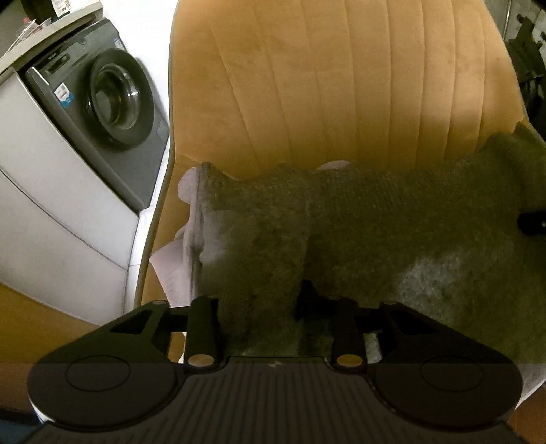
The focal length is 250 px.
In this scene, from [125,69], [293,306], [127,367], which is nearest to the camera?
[127,367]

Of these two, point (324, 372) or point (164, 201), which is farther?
point (164, 201)

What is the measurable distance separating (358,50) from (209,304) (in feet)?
0.838

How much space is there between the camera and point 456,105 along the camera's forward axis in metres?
0.223

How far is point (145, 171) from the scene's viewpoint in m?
1.030

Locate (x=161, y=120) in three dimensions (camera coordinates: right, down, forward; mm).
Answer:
(-623, -579, 1212)

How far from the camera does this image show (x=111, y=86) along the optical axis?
0.813 m

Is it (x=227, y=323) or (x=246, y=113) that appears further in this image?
(x=246, y=113)

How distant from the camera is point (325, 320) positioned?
103 millimetres

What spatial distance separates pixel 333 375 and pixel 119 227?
3.360 feet

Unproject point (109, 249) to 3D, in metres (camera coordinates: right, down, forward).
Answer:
(-0.609, 0.091, 0.788)

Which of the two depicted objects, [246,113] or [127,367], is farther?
[246,113]

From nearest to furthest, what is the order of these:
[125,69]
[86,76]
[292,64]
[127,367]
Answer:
[127,367] < [292,64] < [86,76] < [125,69]

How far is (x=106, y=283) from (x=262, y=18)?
89.6cm

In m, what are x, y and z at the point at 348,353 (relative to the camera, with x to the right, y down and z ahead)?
(0.021, 0.036, 0.063)

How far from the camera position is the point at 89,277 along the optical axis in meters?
0.660

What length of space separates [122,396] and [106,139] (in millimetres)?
1012

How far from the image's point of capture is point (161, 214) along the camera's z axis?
0.229m

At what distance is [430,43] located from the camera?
0.591ft

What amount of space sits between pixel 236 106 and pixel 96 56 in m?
0.989

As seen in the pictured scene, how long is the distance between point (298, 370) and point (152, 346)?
0.042m

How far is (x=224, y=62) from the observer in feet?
0.705

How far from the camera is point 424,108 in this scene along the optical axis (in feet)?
0.778
